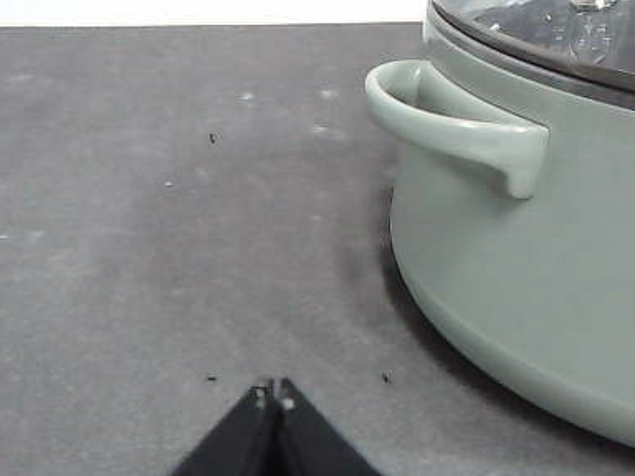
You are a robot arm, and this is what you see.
### Could you estimate how far the steamer @ (x=592, y=235) is from the camera?
A) 23.2 cm
B) 12.0 cm
A

### Report the depth value at pixel (x=410, y=463).
A) 12.8 cm
B) 27.2 cm
C) 57.7 cm
B

### How far back from the lens is pixel (x=243, y=126)?
A) 25.3 cm
B) 111.3 cm
C) 53.1 cm
D) 12.1 cm
C

### Which of pixel (x=410, y=357) and pixel (x=237, y=275) is the camera farther from?
A) pixel (x=410, y=357)
B) pixel (x=237, y=275)
B

